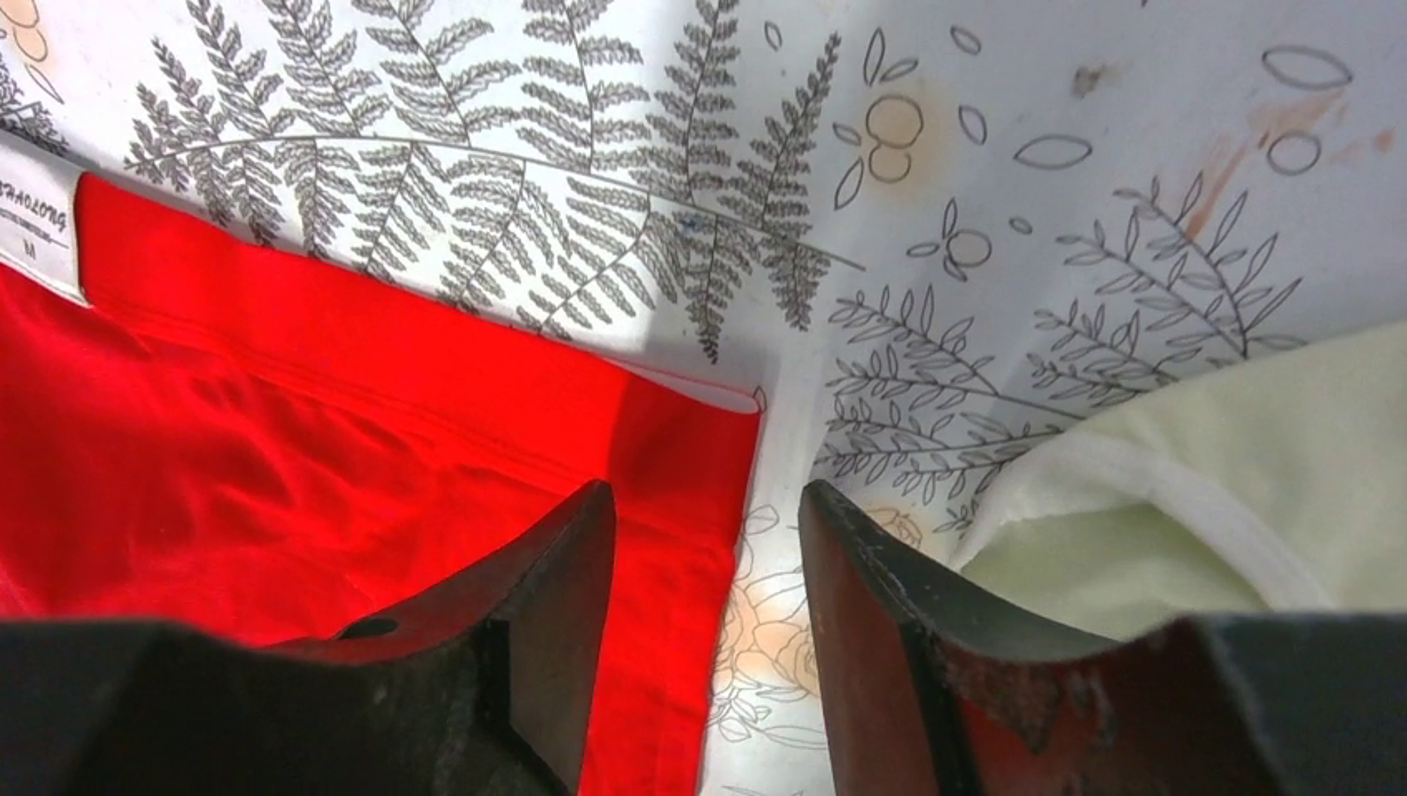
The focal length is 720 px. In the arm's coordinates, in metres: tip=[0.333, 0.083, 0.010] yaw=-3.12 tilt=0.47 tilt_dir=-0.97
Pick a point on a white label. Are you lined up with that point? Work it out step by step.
White label: pixel (37, 173)
Going straight down, the gripper lands at: (713, 481)
Error right in the picture ~ -0.158 m
Error up in the picture ~ 0.058 m
Picture right, in the arm's axes = (cos(yaw), sin(yaw)) = (cos(-3.12), sin(-3.12)) = (-1.000, -0.022)
Picture up, in the arm's axes = (-sin(yaw), cos(yaw)) = (0.022, -1.000)
Move = error right * picture right + error up * picture up = -0.158 * (-1.000, -0.022) + 0.058 * (0.022, -1.000) = (0.159, -0.055) m
Target = tip + move = (0.333, 0.083) + (0.159, -0.055) = (0.492, 0.028) m
Length of the move = sqrt(0.159**2 + (-0.055)**2) = 0.168 m
Lined up (within 0.02 m)? 0.168 >= 0.02, so no
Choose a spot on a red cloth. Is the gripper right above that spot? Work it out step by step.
Red cloth: pixel (291, 438)
Going straight down, the gripper lands at: (713, 481)
Error right in the picture ~ -0.108 m
Error up in the picture ~ -0.003 m
Picture right, in the arm's axes = (cos(yaw), sin(yaw)) = (cos(-3.12), sin(-3.12)) = (-1.000, -0.022)
Picture up, in the arm's axes = (-sin(yaw), cos(yaw)) = (0.022, -1.000)
Move = error right * picture right + error up * picture up = -0.108 * (-1.000, -0.022) + (-0.003) * (0.022, -1.000) = (0.108, 0.005) m
Target = tip + move = (0.333, 0.083) + (0.108, 0.005) = (0.441, 0.088) m
Length of the move = sqrt(0.108**2 + 0.005**2) = 0.108 m
Lined up (within 0.02 m)? 0.108 >= 0.02, so no
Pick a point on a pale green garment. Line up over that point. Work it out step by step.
Pale green garment: pixel (1213, 501)
Going straight down, the gripper lands at: (713, 481)
Error right in the picture ~ 0.085 m
Error up in the picture ~ 0.020 m (as if seen from straight overhead; perspective puts the point's pixel below the landing spot)
Picture right, in the arm's axes = (cos(yaw), sin(yaw)) = (cos(-3.12), sin(-3.12)) = (-1.000, -0.022)
Picture up, in the arm's axes = (-sin(yaw), cos(yaw)) = (0.022, -1.000)
Move = error right * picture right + error up * picture up = 0.085 * (-1.000, -0.022) + 0.020 * (0.022, -1.000) = (-0.085, -0.022) m
Target = tip + move = (0.333, 0.083) + (-0.085, -0.022) = (0.248, 0.061) m
Length of the move = sqrt((-0.085)**2 + (-0.022)**2) = 0.088 m
Lined up already (within 0.02 m)? 0.088 >= 0.02, so no
